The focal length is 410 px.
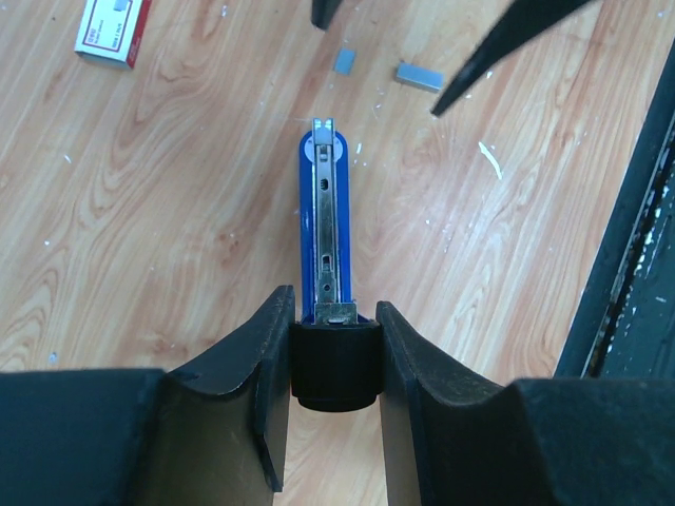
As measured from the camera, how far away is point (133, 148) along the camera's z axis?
1.017ft

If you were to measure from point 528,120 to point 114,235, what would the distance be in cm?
33.8

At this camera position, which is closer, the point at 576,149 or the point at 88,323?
the point at 88,323

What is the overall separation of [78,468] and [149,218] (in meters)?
0.301

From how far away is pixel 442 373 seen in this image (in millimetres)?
85

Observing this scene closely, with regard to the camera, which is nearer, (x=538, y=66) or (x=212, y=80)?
(x=212, y=80)

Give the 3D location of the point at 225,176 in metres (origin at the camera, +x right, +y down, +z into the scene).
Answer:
(-0.091, -0.061, 0.314)

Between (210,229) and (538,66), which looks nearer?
(210,229)

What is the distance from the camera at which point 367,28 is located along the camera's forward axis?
0.330m

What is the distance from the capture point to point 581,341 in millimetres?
330

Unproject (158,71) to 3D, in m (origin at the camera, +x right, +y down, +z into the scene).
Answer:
(-0.143, -0.143, 0.315)

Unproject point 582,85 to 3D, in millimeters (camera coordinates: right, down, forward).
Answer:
(200, -143, 341)

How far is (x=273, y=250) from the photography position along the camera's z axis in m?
0.313

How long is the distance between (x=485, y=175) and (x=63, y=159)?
1.066ft

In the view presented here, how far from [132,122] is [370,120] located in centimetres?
18.3

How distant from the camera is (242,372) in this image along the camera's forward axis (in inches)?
3.23

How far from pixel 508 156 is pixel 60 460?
350 mm

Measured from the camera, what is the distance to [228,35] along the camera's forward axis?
321 millimetres

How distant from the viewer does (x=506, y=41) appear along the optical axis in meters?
0.134

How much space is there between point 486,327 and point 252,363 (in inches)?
10.66

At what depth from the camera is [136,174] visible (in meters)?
0.309
